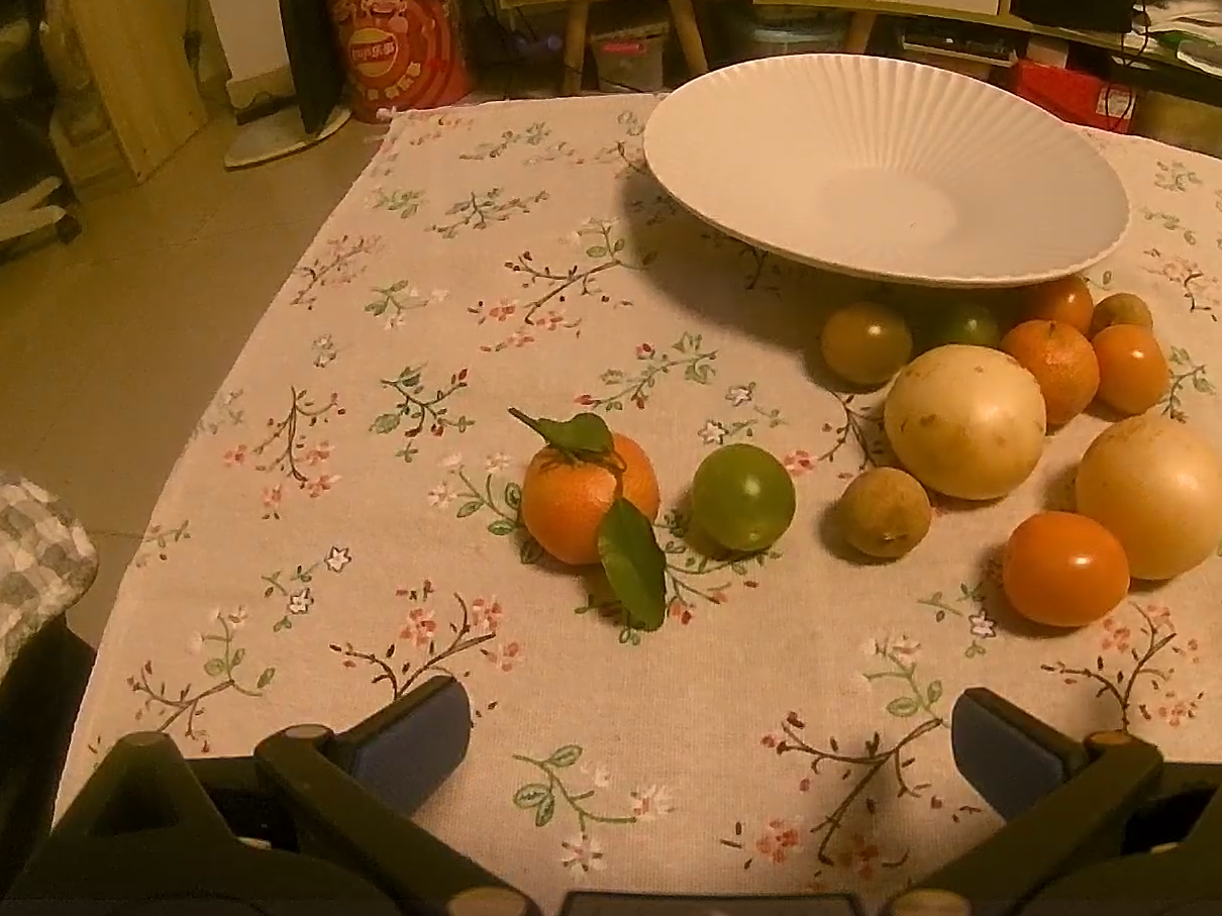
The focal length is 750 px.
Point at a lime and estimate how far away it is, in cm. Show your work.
Location: (742, 498)
Opposite edges: (707, 542), (775, 457)
Size in pixels = sqrt((775 - 707)**2 + (542 - 457)**2) = 109 px
Real size ~ 3.0 cm
Depth = focal length * real size / size in pixels = 750 * 3.0 / 109 = 20.6 cm
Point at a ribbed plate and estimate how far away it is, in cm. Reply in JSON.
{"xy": [886, 179], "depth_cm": 33.2}
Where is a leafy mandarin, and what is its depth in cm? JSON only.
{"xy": [589, 498], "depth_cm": 19.5}
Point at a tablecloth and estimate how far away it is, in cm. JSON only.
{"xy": [410, 391], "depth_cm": 25.7}
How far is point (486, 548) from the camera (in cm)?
21.7
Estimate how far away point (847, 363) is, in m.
0.248
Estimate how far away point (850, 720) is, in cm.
18.6
